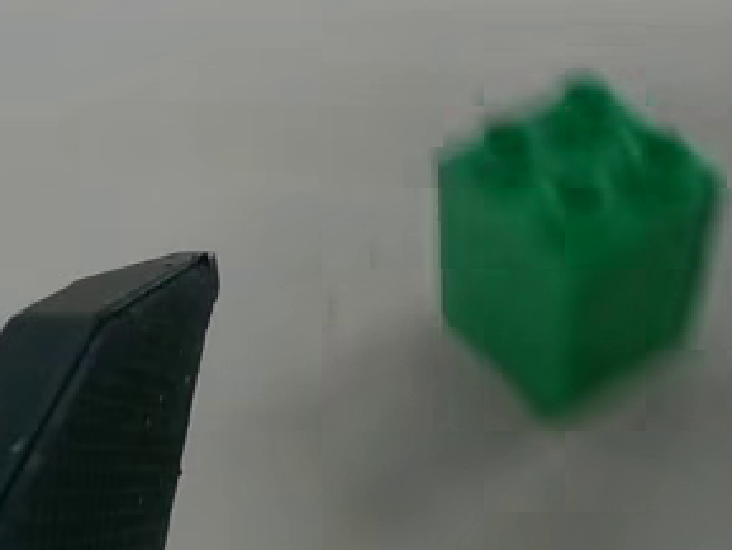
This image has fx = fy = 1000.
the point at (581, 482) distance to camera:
15 centimetres
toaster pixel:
not visible
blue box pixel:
not visible
